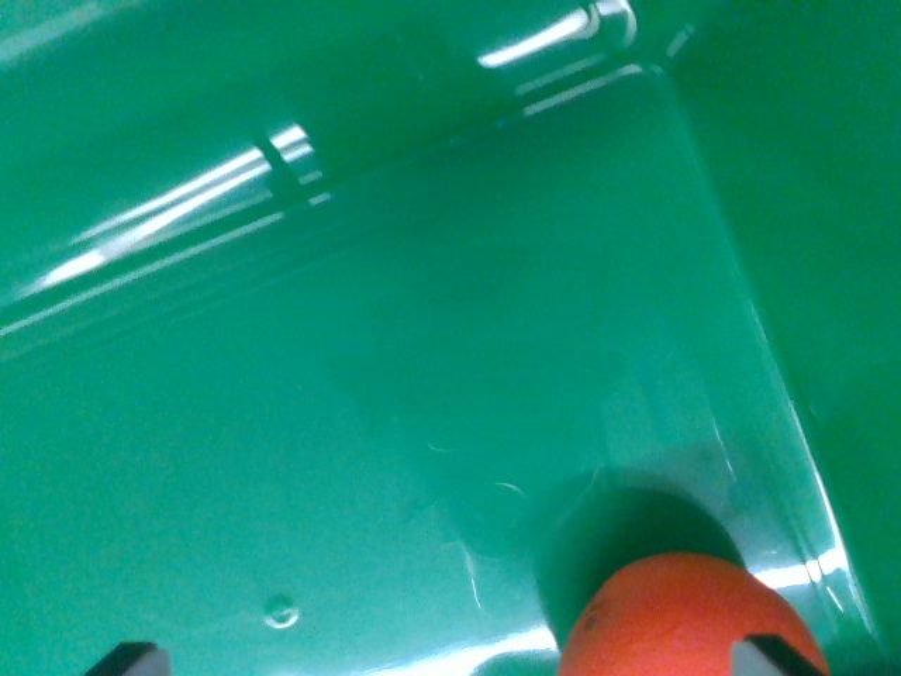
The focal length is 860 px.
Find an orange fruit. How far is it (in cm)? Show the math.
Position in the image: (670, 613)
Edge pixels: (582, 614), (796, 614)
Size in pixels = 796 - 582 = 214 px
True size ≈ 5.6 cm
Depth = focal length · true size / size in pixels = 860 · 5.6 / 214 = 22.5 cm
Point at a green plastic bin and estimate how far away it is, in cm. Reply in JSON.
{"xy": [417, 316], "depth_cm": 26.4}
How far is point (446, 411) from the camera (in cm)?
26.7
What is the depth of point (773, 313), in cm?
25.7
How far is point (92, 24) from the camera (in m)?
0.137
